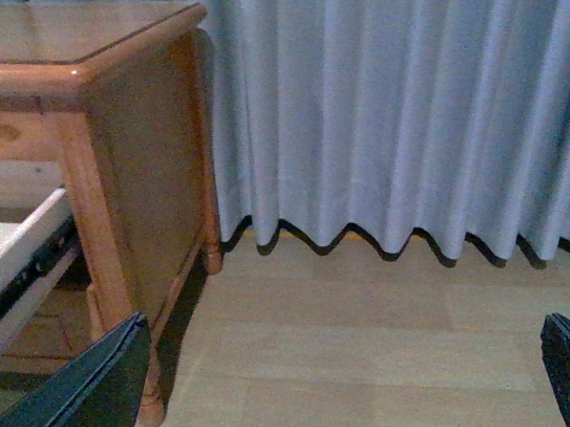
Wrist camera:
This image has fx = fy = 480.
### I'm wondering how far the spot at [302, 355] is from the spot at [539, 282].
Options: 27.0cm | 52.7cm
52.7cm

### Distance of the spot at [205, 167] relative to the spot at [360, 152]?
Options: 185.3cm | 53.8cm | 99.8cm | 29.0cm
29.0cm

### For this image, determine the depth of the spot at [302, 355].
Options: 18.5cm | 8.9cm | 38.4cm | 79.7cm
79.7cm

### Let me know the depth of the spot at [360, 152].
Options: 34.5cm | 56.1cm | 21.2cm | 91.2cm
91.2cm

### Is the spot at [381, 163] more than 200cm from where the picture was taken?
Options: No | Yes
No

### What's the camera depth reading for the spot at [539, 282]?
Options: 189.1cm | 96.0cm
96.0cm

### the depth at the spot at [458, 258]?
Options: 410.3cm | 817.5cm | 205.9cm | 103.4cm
103.4cm

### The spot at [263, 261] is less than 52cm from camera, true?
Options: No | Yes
No

